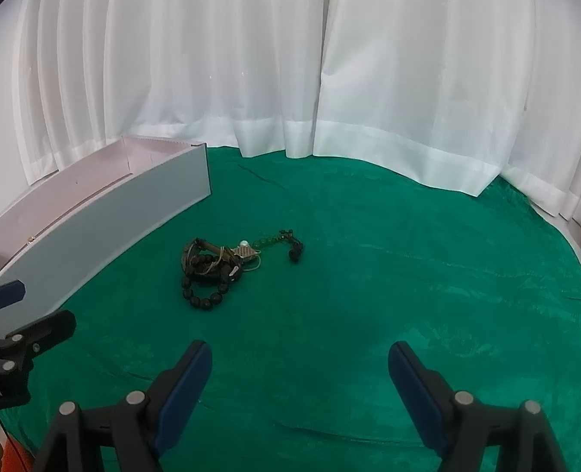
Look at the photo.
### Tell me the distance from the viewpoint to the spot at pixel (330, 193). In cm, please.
46.6 centimetres

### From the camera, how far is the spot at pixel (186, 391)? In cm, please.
7.4 centimetres

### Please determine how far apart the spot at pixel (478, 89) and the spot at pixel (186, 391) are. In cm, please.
65.6 centimetres

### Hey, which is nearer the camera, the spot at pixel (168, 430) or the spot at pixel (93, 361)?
The spot at pixel (168, 430)

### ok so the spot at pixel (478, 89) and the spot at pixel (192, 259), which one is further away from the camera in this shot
The spot at pixel (478, 89)

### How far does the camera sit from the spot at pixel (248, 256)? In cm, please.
31.5 centimetres

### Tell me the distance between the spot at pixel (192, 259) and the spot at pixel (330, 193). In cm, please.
27.7 centimetres

